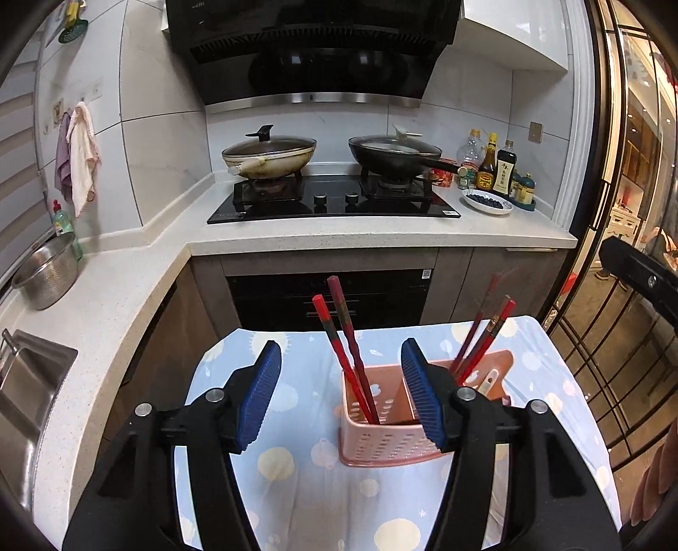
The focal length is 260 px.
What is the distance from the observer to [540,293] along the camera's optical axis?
0.84 meters

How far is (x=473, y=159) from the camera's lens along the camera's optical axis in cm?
97.9

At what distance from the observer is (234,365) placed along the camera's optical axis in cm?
37.2

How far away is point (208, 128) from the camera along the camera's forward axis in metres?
0.90

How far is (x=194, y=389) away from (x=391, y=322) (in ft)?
2.11

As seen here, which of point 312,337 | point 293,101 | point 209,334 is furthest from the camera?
point 293,101

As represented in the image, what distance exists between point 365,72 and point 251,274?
81.9cm

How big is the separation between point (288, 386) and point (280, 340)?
0.266 ft

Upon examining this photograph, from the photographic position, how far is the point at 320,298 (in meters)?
0.19

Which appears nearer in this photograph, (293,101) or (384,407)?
(384,407)

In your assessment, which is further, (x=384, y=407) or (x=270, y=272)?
(x=270, y=272)

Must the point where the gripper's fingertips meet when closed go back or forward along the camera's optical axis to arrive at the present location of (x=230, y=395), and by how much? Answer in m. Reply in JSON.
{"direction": "back", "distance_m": 0.054}

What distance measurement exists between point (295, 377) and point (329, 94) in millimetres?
970

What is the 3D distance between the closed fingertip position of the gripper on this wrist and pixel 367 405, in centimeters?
13.5

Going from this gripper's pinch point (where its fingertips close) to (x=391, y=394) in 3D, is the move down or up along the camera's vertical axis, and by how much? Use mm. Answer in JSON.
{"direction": "down", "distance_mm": 91}

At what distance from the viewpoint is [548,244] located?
680 millimetres

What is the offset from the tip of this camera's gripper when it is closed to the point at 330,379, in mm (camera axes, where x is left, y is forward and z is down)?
(13, 231, 119)

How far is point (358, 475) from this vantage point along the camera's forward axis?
247 mm

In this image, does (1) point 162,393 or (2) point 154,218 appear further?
(2) point 154,218

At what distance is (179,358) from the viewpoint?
1.732 feet

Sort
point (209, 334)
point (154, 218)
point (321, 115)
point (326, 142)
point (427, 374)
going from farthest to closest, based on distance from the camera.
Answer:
point (326, 142)
point (321, 115)
point (209, 334)
point (154, 218)
point (427, 374)

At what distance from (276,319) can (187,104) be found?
855mm

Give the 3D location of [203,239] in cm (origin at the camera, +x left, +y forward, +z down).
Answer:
(34.8, 59.7, -9.0)

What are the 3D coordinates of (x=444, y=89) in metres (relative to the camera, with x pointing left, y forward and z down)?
(-0.469, 0.877, -0.827)

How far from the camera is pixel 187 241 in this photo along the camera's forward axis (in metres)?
0.59

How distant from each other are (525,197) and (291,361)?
3.540ft

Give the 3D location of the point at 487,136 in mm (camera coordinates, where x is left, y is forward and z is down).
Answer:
(-688, 948, -647)
